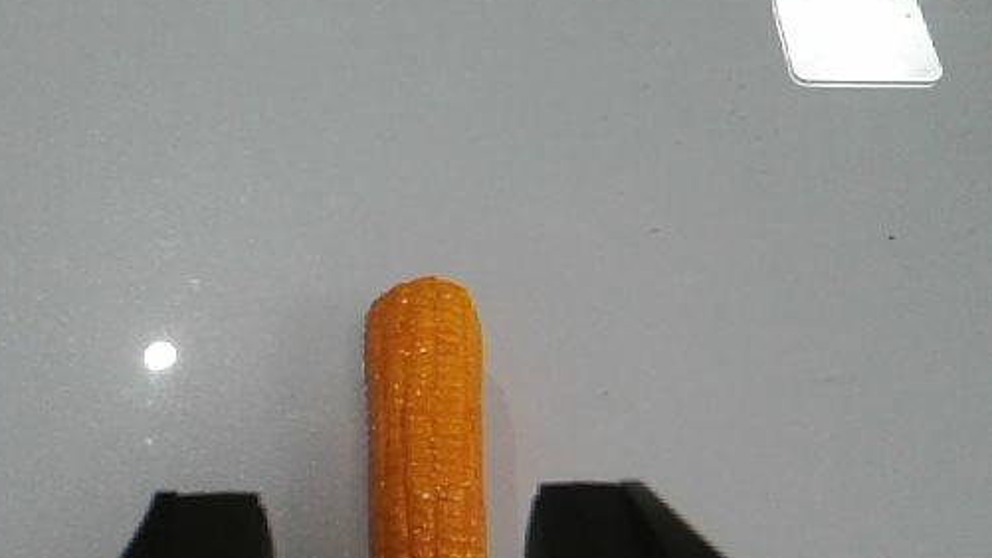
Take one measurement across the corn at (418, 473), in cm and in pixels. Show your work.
Real span ≈ 3.7 cm
Edge pixels: (371, 475), (482, 472)
Apparent span = √((482 − 371)² + (475 − 472)²) = 111 px
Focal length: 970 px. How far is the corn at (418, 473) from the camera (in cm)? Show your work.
Depth = focal length × real span ÷ apparent span = 970 × 3.7 ÷ 111 = 32.3 cm
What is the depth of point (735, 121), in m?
0.457
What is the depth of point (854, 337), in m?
0.392
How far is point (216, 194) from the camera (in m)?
0.438
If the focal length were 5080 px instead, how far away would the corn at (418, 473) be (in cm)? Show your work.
Depth = focal length × real span ÷ apparent span = 5080 × 3.7 ÷ 111 = 169.3 cm
